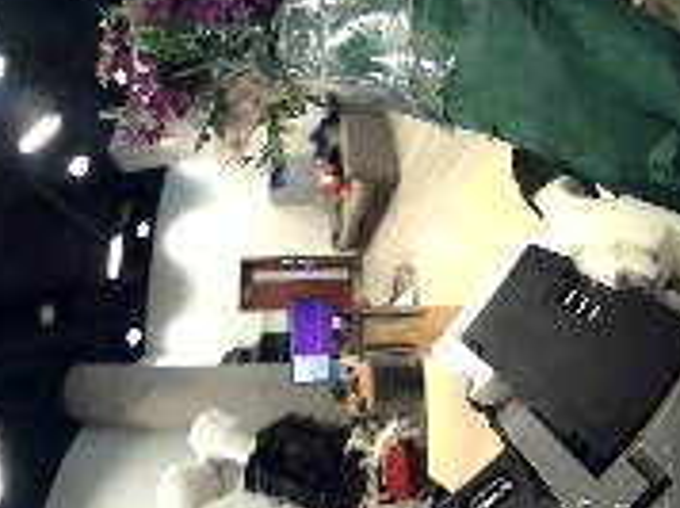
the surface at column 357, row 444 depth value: 32 centimetres
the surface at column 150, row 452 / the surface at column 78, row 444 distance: 92 centimetres
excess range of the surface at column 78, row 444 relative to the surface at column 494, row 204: 112 centimetres
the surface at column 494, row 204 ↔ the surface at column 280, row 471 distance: 65 centimetres
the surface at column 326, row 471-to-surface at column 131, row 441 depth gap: 160 centimetres
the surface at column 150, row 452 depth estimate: 180 centimetres
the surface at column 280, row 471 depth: 29 centimetres
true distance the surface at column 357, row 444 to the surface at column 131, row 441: 286 centimetres
